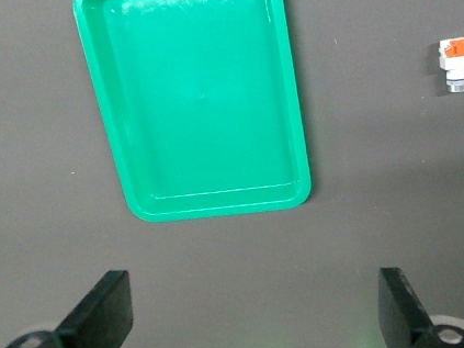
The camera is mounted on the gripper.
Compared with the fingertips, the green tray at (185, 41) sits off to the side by twelve centimetres to the left.
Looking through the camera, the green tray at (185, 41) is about fifty-five centimetres away.
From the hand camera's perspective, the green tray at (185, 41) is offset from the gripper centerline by fifteen centimetres up.
